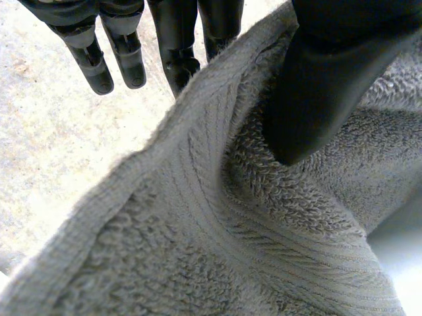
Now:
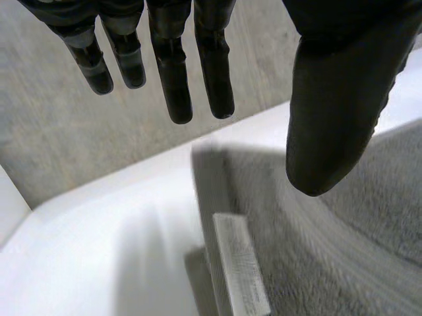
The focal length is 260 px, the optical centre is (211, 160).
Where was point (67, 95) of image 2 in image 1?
[38, 190]
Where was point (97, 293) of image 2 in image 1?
out of view
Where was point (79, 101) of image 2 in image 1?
[50, 192]
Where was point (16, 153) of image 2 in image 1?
[7, 253]
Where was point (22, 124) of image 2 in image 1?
[6, 227]
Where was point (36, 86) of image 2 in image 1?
[10, 193]
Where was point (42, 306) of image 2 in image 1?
out of view
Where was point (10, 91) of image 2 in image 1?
out of view
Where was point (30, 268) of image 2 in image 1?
out of view
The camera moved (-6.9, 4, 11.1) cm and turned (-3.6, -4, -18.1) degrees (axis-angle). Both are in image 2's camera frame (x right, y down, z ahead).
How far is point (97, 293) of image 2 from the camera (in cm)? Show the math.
In image 1: out of view, so can't triangulate
Depth by eye ≈ 27.3 cm
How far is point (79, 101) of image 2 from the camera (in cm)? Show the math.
In image 1: (50, 192)
Lens distortion: small
Without the rotation = (50, 192) rotated by (3.6, 4, 18.1) degrees = (74, 128)
Shift in y = 128 - 101 = 27 px
Pixels from centre = 128 - 160 = -32 px
Depth = (focal length × move down - pixels from centre × move ahead) / shift = (260 × 4 - (-32) × 11.1) / 27 = (1040 - (-355.2)) / 27 = 1395.2 / 27 = 51.7 cm
